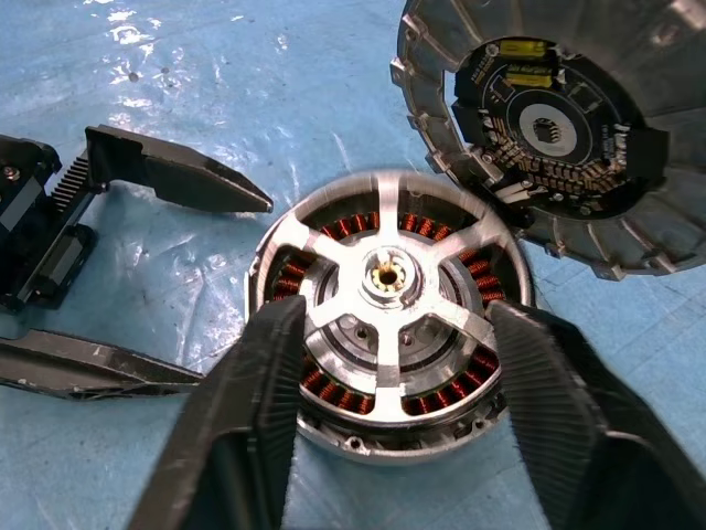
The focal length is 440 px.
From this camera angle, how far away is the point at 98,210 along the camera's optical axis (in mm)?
200

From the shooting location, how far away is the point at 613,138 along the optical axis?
93mm

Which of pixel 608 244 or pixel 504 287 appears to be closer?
pixel 608 244

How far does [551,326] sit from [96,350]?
135mm

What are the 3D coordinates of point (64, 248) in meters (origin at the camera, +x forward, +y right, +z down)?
(0.171, -0.113, -0.007)

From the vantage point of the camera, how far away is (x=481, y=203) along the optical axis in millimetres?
144

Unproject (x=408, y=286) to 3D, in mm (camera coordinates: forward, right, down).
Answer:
(135, 18, 6)

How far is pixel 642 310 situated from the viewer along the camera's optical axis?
0.171m

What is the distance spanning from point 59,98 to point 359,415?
0.822 ft

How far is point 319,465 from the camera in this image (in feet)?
0.482

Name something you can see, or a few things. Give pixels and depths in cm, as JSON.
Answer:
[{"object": "spoked rotor", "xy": [391, 275], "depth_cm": 14.2}, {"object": "lid", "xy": [552, 122], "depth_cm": 10.3}]

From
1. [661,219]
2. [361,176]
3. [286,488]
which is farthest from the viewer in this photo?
[361,176]

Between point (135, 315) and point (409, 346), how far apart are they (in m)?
0.111

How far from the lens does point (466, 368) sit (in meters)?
0.129

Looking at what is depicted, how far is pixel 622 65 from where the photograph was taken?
0.079 metres

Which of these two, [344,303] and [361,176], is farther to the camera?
[361,176]

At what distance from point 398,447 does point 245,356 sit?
0.214 feet

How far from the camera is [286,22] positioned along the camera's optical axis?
0.277 m
